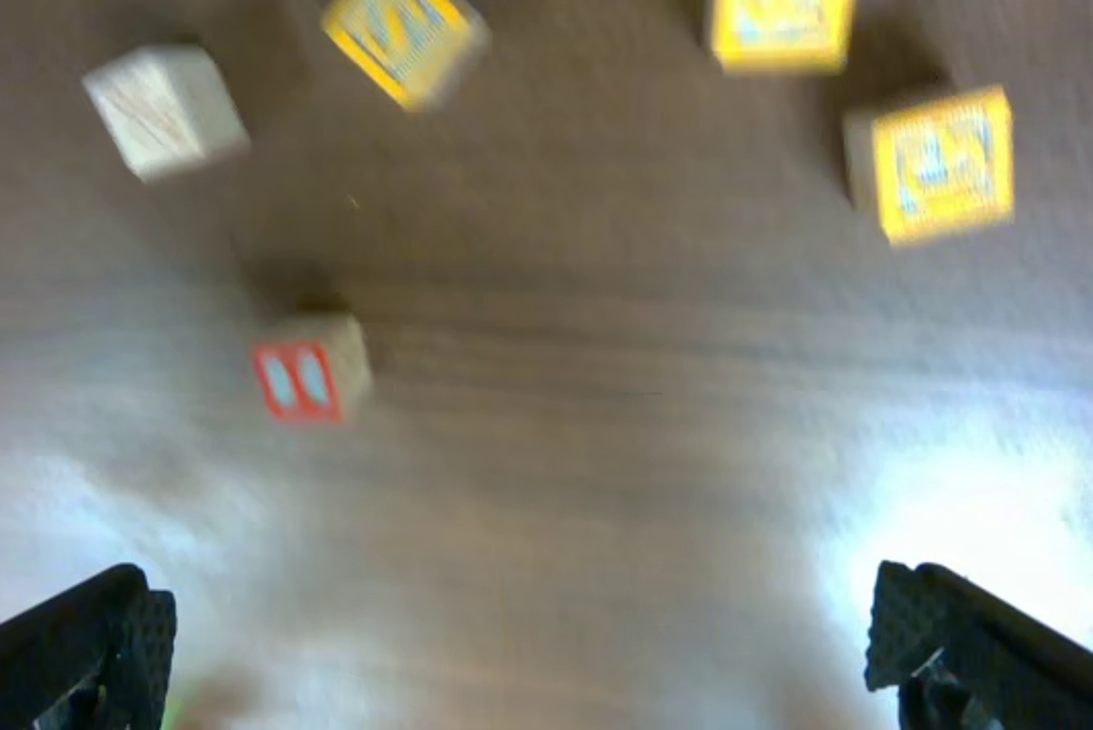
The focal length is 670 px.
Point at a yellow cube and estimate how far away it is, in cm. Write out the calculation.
Location: (775, 31)
Endpoints: (711, 34), (848, 34)
Span in the image = 848 − 711 = 137 px
Real span ≈ 3.3 cm
Distance from the camera = focal length × real span ÷ span in the image = 670 × 3.3 ÷ 137 = 16.1 cm
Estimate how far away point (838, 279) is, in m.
0.218
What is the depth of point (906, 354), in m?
0.224
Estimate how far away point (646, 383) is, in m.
0.249
